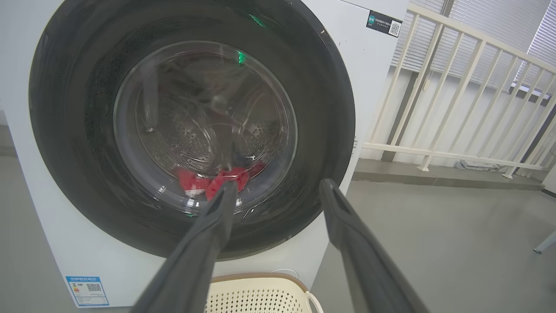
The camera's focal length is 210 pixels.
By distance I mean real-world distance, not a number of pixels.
what is distance between point (511,95) and point (296,94)

About 196.9 cm.

I'm wondering how far point (155,154) is from point (313,245).

About 39.6 cm.

How far from the camera would you say point (296,94) is?

About 32.6 cm.

how far between point (73,141) and point (415,154)

About 187.6 cm.

Checking: how far is point (155,154) from my camera right now?

About 39.7 cm.

Depth reading at point (511,95)?

About 140.0 cm.

Say which is more distant from the camera: point (73,141) or point (313,245).

Point (313,245).

